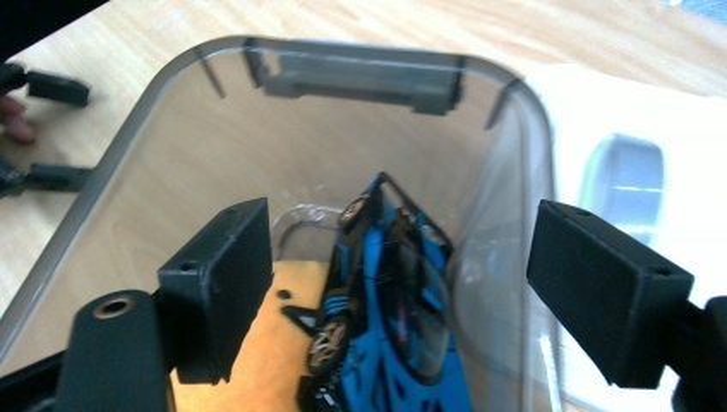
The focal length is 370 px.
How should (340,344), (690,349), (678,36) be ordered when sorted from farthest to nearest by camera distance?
(678,36)
(340,344)
(690,349)

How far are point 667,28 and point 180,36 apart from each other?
1.475ft

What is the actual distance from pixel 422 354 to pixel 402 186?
150 mm

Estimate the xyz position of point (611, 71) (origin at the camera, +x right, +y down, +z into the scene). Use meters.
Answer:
(0.207, -0.112, 0.308)

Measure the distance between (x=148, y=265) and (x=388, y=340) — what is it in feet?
0.659

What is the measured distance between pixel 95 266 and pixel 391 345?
235 mm

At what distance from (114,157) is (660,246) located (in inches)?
12.15

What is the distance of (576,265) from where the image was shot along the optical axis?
8.0cm

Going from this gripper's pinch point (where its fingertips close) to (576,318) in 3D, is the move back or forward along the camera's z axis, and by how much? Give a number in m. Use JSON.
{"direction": "back", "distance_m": 0.032}

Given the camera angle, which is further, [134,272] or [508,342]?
[134,272]

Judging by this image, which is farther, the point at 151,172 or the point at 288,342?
the point at 151,172

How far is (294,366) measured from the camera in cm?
12.5

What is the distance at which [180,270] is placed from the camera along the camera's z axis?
66 mm

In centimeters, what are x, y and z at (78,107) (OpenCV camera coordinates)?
(-25.5, -8.8, 33.1)

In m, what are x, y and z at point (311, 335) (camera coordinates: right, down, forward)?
(-0.019, 0.047, 0.134)

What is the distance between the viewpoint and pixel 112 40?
0.369 metres

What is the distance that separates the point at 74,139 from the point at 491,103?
0.340 m

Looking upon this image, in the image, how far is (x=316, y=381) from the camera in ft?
0.390

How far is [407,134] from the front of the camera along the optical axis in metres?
0.293

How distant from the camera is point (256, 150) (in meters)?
0.296

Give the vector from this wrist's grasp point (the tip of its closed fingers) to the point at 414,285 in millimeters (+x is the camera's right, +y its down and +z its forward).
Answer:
(13, 27, 45)

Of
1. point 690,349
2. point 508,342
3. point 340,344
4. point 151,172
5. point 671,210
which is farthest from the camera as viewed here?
point 151,172

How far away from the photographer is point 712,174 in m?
0.260

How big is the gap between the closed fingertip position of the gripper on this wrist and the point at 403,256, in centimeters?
5.8

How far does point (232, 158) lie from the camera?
0.294 metres

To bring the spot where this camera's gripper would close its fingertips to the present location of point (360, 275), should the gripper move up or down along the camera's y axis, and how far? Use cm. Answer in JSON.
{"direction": "down", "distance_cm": 2.2}

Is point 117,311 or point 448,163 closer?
point 117,311
